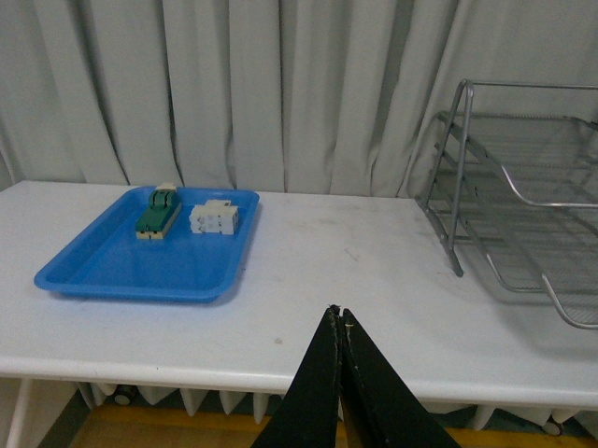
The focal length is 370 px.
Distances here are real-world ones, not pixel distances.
| Euclidean distance pixel (x=364, y=86) to pixel (x=177, y=67) | 320 millimeters. |
| pixel (x=452, y=313) depth value | 488 millimeters. |
| distance pixel (x=197, y=203) to pixel (x=558, y=56) | 674 millimeters. |
| sensor-to-pixel (x=197, y=203) distance | 729 millimeters. |
| measured depth of pixel (x=364, y=86) | 634 millimeters. |
